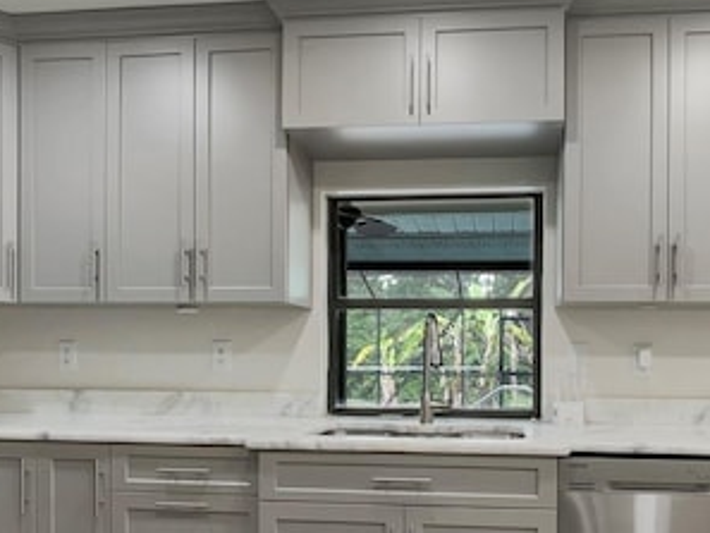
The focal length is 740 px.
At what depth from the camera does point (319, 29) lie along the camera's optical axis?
2.94 m

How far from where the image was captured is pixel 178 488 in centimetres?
256

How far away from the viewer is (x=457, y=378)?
123 inches

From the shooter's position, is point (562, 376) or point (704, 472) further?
point (562, 376)

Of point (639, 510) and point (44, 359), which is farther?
point (44, 359)

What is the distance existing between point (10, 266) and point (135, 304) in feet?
1.67

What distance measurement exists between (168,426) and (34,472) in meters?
0.49

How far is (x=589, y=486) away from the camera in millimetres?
2229

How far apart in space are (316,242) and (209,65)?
0.79 meters

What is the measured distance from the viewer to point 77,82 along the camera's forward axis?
3269 mm

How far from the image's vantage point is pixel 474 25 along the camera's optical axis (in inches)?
110

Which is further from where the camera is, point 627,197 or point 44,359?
point 44,359

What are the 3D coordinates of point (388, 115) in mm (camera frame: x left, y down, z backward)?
(-138, -529, -2839)

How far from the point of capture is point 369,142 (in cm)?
306

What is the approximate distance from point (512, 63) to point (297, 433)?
1.53m

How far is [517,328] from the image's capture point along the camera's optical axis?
3113 mm

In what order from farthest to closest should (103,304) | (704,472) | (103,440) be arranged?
(103,304), (103,440), (704,472)

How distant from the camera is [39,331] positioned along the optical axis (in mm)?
3538

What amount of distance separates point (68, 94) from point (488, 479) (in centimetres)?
227

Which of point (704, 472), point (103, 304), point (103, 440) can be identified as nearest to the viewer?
point (704, 472)

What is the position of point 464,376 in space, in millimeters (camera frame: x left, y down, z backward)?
(-478, 478, -3127)

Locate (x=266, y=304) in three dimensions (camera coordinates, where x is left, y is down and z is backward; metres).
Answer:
(0.34, 0.17, -3.06)

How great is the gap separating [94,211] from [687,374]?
97.2 inches
